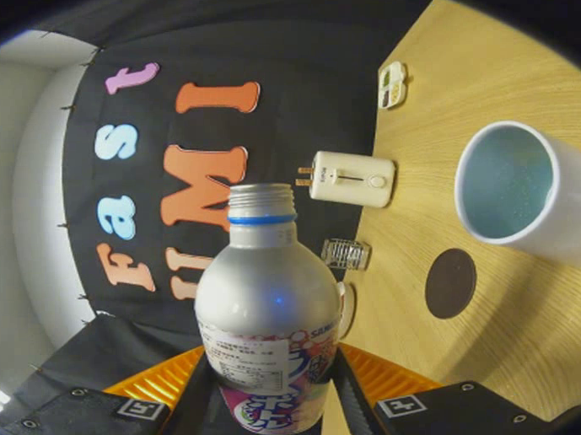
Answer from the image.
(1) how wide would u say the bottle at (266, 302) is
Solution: 57mm
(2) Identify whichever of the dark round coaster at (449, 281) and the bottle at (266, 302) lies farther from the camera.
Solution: The dark round coaster
